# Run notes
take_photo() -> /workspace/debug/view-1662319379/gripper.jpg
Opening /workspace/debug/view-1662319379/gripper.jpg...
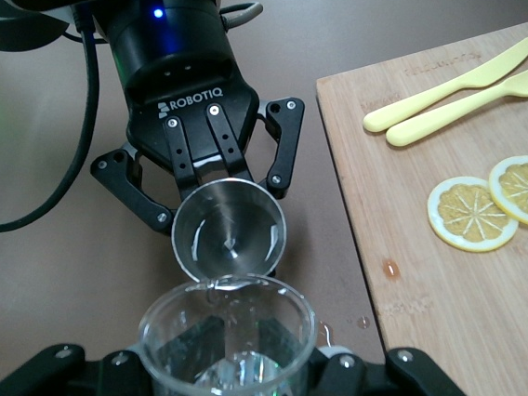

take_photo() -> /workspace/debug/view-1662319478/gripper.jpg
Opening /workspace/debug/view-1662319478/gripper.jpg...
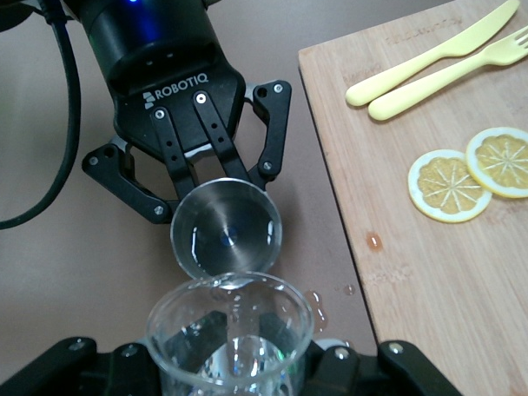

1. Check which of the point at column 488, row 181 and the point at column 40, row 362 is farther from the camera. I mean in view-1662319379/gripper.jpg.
I'd go with the point at column 488, row 181.
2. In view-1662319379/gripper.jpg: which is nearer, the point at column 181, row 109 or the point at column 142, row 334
The point at column 142, row 334 sits closer.
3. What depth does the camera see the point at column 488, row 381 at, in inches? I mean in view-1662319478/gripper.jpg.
7.9 in, roughly.
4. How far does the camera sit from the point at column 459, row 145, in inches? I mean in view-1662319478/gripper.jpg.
It's about 10.3 in away.
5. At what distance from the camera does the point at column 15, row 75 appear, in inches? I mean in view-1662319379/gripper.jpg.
It's about 22.9 in away.
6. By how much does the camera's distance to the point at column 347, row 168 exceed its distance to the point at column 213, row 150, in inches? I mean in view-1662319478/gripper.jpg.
Just about 3.0 in.
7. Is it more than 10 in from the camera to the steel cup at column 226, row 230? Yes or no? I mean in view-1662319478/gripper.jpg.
No
